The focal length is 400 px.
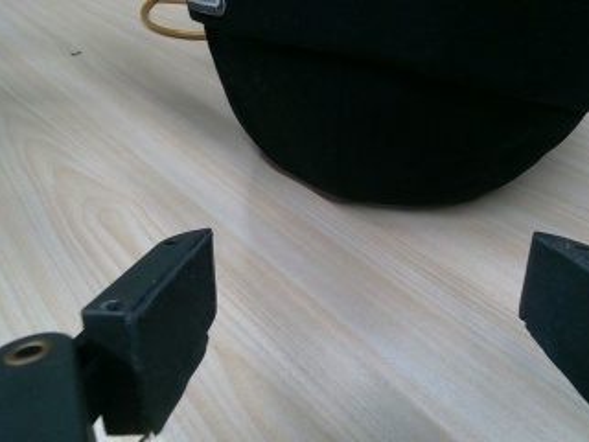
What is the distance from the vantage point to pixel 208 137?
24.5cm

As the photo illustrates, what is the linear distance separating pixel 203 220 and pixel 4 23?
1.205 ft

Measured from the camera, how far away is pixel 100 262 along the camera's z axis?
188 mm

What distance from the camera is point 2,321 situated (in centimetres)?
17.2

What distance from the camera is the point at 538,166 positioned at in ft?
0.672

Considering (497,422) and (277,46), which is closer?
(497,422)

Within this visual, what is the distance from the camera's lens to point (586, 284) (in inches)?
2.85

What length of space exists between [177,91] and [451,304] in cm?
23.2

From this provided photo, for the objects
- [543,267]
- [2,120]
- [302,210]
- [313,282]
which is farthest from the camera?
[2,120]

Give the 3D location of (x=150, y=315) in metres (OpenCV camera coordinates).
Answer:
(-0.023, 0.016, 0.068)

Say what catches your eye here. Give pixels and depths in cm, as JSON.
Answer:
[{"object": "cap", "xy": [418, 102], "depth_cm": 13.8}]

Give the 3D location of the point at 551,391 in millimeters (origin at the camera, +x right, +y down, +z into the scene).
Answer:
(87, 58, 128)

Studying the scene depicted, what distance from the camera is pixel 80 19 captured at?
40.0cm

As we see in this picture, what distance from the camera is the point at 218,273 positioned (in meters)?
0.176

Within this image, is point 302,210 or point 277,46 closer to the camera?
point 277,46

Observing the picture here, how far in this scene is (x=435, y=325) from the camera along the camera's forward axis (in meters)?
0.148

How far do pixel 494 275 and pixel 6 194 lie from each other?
9.82 inches

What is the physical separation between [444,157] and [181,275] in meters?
0.117
